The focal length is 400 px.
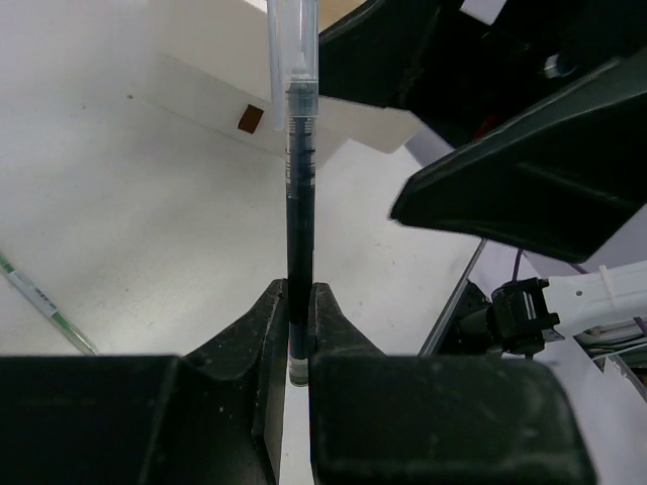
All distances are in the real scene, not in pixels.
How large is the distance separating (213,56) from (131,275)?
214 mm

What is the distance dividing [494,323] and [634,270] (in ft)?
0.548

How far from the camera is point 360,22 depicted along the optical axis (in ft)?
0.509

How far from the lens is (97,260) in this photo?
370 millimetres

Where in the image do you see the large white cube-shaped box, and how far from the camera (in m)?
(227,76), 0.337 m

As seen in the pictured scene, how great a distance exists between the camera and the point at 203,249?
0.433 m

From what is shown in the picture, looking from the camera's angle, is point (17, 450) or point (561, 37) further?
point (561, 37)

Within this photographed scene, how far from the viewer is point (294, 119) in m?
0.115

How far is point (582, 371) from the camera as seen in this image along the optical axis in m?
0.729

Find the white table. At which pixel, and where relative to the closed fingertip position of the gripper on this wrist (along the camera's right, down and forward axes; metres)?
(122, 223), offset (-0.189, -0.039, 0.247)

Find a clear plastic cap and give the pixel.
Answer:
[295, 49]

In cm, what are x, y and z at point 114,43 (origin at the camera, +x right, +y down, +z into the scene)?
(-24.8, -24.9, 48.3)

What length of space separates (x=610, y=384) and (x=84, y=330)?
89.8 cm

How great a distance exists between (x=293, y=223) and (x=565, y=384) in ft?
2.457

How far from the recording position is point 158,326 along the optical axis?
0.374 m

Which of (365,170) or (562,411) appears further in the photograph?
(365,170)

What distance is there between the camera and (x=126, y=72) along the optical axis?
0.476 metres

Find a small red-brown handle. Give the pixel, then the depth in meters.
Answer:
(251,118), 0.488 meters

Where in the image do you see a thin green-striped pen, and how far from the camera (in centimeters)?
[45,304], 33.3 centimeters

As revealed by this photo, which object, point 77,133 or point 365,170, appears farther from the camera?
point 365,170

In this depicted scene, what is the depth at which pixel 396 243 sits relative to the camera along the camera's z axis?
606 mm

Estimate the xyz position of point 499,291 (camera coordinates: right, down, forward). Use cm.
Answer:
(24.1, 5.9, 51.8)
